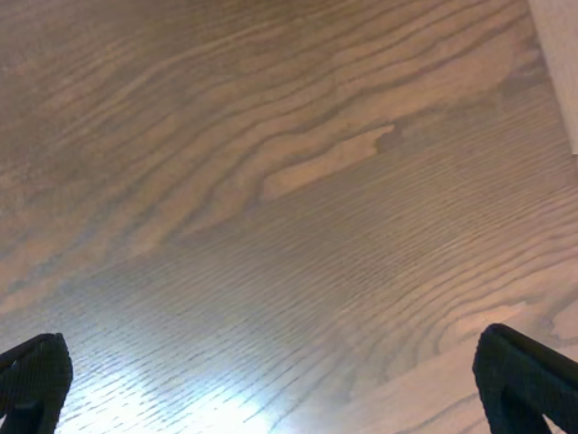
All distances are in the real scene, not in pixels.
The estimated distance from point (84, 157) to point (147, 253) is 3.2 inches.
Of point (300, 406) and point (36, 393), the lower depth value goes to point (36, 393).
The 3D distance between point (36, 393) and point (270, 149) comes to 9.5 inches.
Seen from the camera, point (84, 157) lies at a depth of 10.6 inches.
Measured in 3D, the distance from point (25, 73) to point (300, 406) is 12.5 inches.
